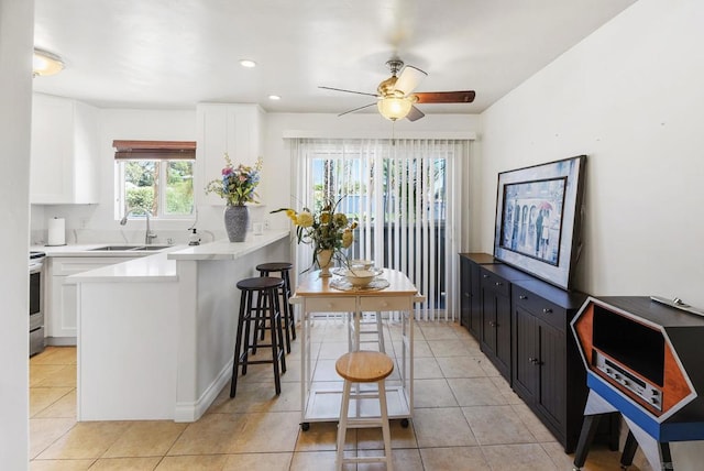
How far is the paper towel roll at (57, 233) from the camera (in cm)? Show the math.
Opposite edges: (56, 217), (56, 246)
Physical span ≈ 32.3 cm
Span in pixels = 246 - 217 = 29 px
Focal length ≈ 330 px
Distance = focal length · physical span / span in pixels = 330 · 32.3 / 29 = 367.6 cm
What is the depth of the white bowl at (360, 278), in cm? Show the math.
Opposite edges: (345, 276), (375, 276)
Physical span ≈ 19.0 cm
Span in pixels = 375 - 345 = 30 px
Distance = focal length · physical span / span in pixels = 330 · 19.0 / 30 = 209.0 cm
